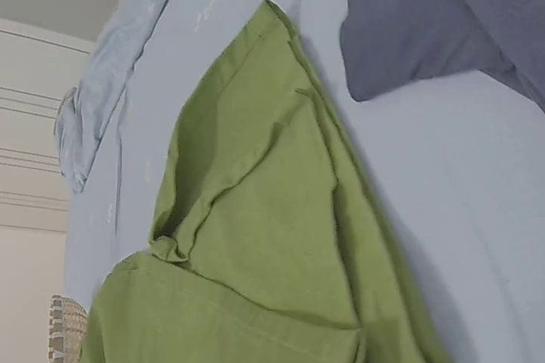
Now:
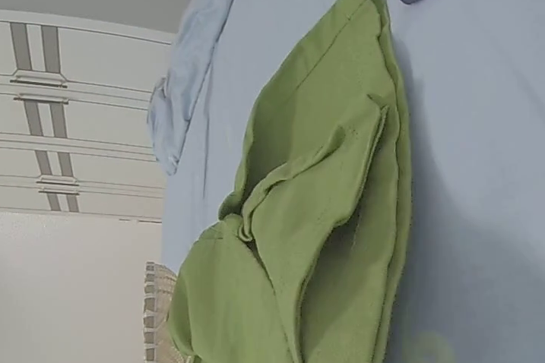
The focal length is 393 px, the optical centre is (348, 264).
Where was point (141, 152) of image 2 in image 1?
[44, 162]
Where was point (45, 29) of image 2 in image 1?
out of view
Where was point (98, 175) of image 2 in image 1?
out of view
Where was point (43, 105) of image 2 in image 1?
out of view
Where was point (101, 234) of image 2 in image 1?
out of view
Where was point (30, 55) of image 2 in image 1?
out of view
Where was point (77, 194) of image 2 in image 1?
out of view
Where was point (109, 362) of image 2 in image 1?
out of view
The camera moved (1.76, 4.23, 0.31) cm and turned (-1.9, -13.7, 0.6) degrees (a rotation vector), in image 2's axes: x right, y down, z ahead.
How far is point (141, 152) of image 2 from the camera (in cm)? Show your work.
In image 1: (44, 162)
Lens distortion: too large to triangulate
Depth: about 181.5 cm
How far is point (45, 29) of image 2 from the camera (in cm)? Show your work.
In image 1: out of view, so can't triangulate
Depth: about 104.4 cm
